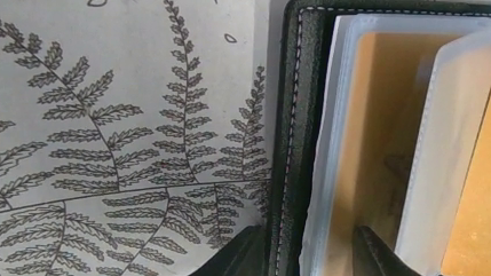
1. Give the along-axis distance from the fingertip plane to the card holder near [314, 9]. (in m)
~0.029 metres.
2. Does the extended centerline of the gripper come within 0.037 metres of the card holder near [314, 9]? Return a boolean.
False
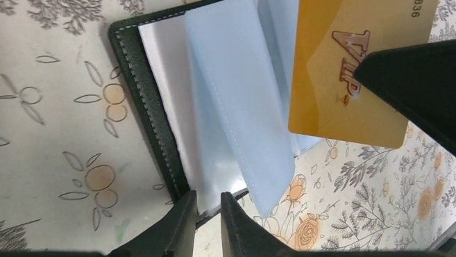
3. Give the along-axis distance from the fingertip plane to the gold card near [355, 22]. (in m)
~0.046 metres.
